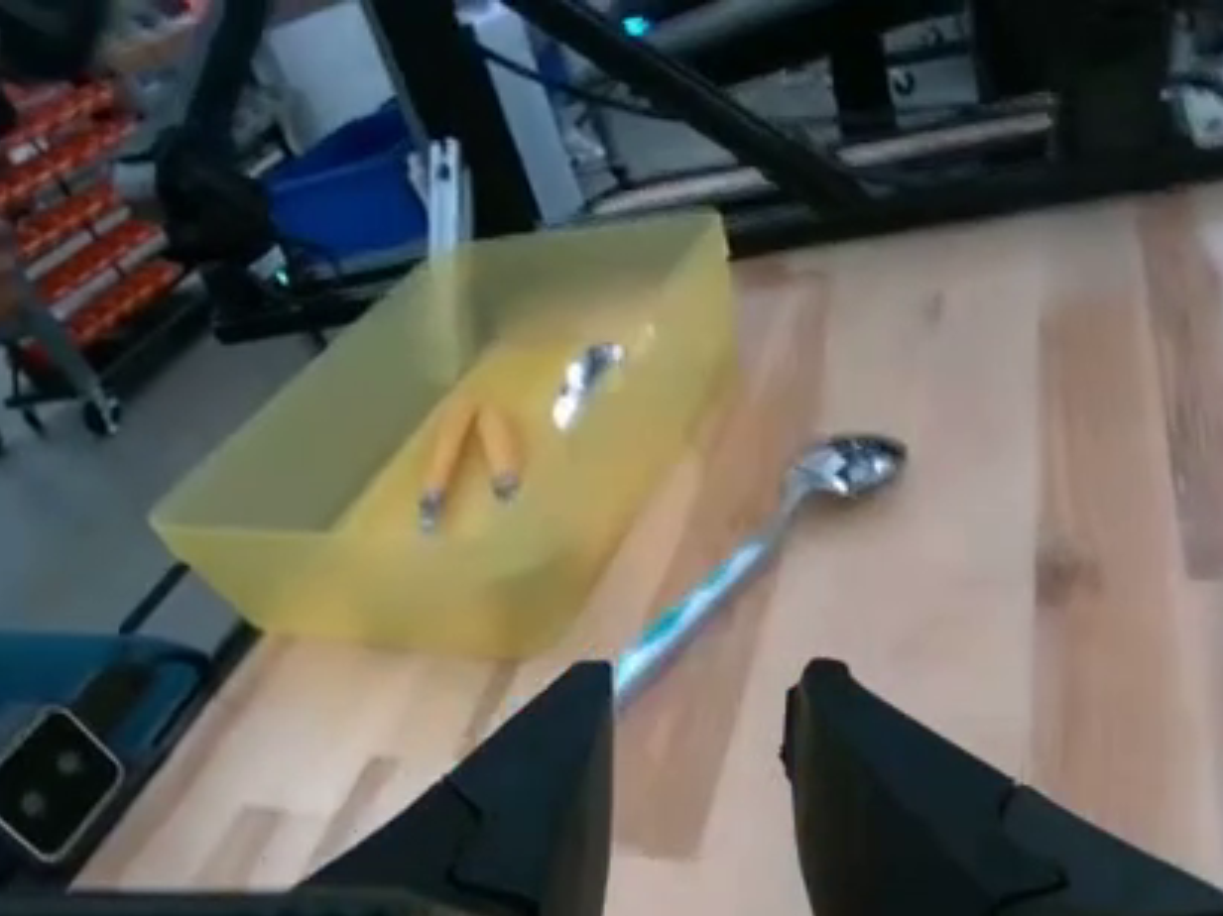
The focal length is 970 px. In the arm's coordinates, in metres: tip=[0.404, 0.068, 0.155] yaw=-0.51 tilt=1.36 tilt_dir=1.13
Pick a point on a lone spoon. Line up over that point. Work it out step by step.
Lone spoon: at (751, 551)
Going straight down, the gripper lands: below the picture
Gap right in the picture ≈ 0.003 m
Gap up in the picture ≈ 0.220 m
Picture right, in the arm's axes = (cos(yaw), sin(yaw)) = (cos(-0.51), sin(-0.51)) = (0.873, -0.488)
Picture up, in the arm's axes = (-sin(yaw), cos(yaw)) = (0.488, 0.873)
Move = gap right × picture right + gap up × picture up = 0.003 × (0.873, -0.488) + 0.220 × (0.488, 0.873) = (0.110, 0.191) m
New position = tip + move = (0.404, 0.068) + (0.110, 0.191) = (0.514, 0.259) m
Distance to move = √(0.110² + 0.191²) = 0.220 m
Already lined up (within 0.02 m)? 0.220 ≥ 0.02, so no
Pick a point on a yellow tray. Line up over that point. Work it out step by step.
Yellow tray: at (358, 566)
Going straight down, the gripper lands: below the picture
Gap right in the picture ≈ -0.137 m
Gap up in the picture ≈ 0.213 m
Picture right, in the arm's axes = (cos(yaw), sin(yaw)) = (cos(-0.51), sin(-0.51)) = (0.873, -0.488)
Picture up, in the arm's axes = (-sin(yaw), cos(yaw)) = (0.488, 0.873)
Move = gap right × picture right + gap up × picture up = -0.137 × (0.873, -0.488) + 0.213 × (0.488, 0.873) = (-0.016, 0.253) m
New position = tip + move = (0.404, 0.068) + (-0.016, 0.253) = (0.388, 0.321) m
Distance to move = √((-0.016)² + 0.253²) = 0.254 m
Already lined up (within 0.02 m)? 0.254 ≥ 0.02, so no
